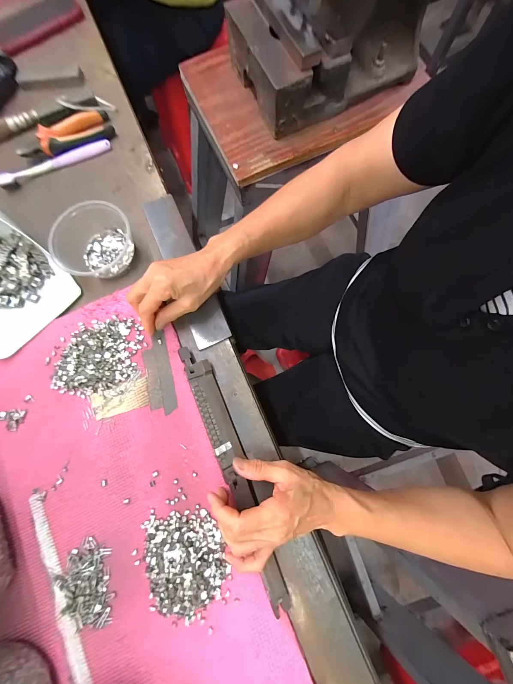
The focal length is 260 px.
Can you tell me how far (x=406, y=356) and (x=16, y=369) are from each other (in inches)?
19.49

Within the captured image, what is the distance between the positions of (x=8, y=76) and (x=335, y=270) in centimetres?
66.8

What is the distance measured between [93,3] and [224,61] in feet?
1.827

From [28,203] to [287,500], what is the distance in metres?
0.586

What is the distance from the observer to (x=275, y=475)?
0.282 m

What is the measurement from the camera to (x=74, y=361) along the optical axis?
335 millimetres

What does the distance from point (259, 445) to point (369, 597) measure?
0.819 meters

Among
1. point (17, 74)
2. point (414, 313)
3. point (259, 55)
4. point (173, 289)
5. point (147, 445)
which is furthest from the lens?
point (17, 74)

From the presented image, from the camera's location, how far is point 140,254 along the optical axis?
0.391 meters

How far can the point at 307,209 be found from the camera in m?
0.330

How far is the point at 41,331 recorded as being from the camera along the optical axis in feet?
1.188

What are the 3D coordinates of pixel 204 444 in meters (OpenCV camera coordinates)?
(-0.065, 0.128, 0.320)

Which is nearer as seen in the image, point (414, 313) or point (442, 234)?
point (442, 234)

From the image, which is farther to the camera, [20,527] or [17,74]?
[17,74]

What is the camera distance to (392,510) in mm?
281

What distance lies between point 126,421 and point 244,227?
288mm

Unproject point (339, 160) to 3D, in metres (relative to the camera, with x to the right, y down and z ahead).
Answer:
(0.102, -0.224, 0.316)

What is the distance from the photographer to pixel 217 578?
286mm

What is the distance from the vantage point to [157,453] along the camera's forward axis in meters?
0.320

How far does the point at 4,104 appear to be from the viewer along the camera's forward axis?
45.2 centimetres

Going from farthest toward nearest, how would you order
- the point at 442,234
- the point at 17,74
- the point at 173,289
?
the point at 17,74
the point at 173,289
the point at 442,234

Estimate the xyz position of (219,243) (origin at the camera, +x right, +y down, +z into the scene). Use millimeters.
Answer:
(-45, -120, 312)

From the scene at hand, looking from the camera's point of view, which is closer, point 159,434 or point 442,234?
point 442,234
